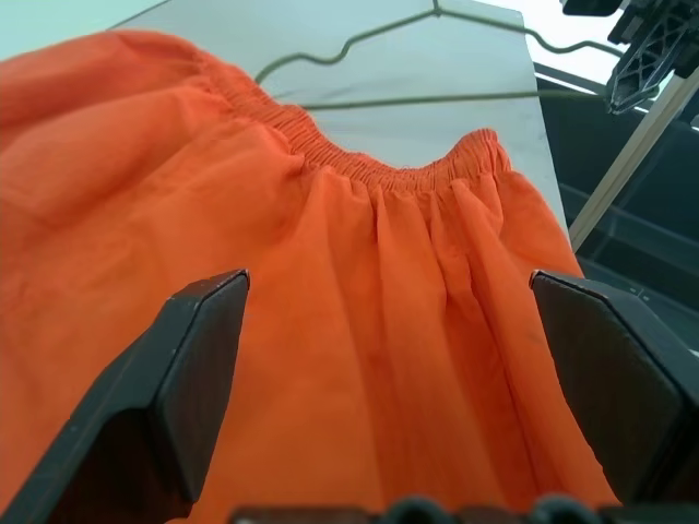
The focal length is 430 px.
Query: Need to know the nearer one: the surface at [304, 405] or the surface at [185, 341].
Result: the surface at [185, 341]
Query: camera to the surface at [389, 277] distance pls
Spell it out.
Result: one hundred seventy-four millimetres
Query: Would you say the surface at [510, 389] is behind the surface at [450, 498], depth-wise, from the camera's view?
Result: yes
